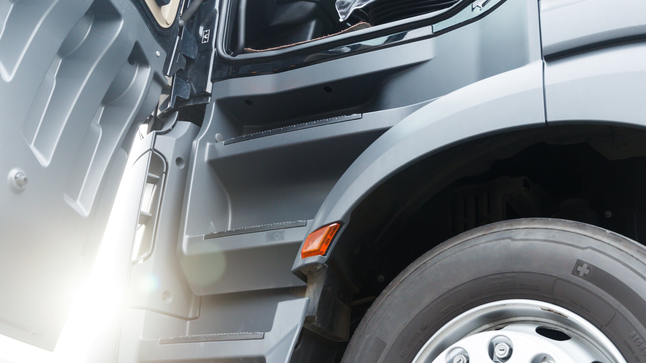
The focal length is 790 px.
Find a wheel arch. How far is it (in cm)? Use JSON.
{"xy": [432, 139], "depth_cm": 201.4}
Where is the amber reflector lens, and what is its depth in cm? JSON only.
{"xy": [319, 241], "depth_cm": 208.6}
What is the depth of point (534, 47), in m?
2.025
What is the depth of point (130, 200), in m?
2.631
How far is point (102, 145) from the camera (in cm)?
232.9
